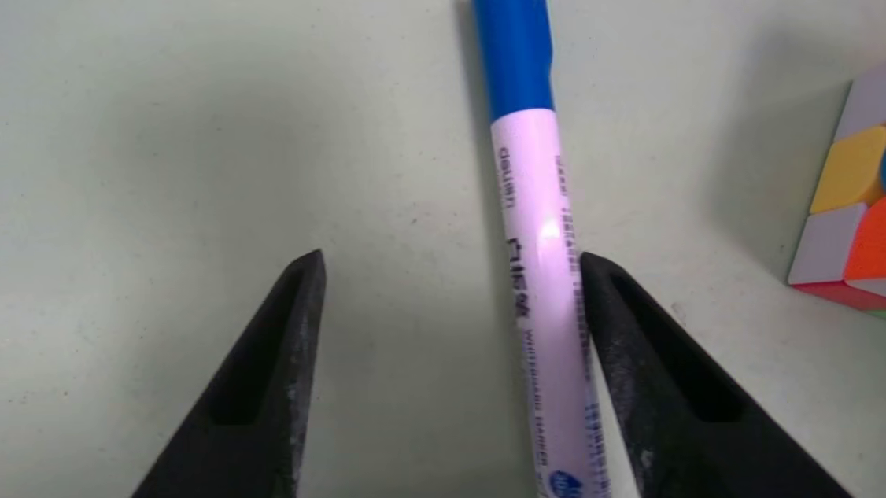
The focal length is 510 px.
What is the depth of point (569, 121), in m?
0.12
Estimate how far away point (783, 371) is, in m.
0.12
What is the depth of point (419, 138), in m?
0.12
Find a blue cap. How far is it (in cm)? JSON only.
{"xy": [526, 56], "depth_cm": 11.2}
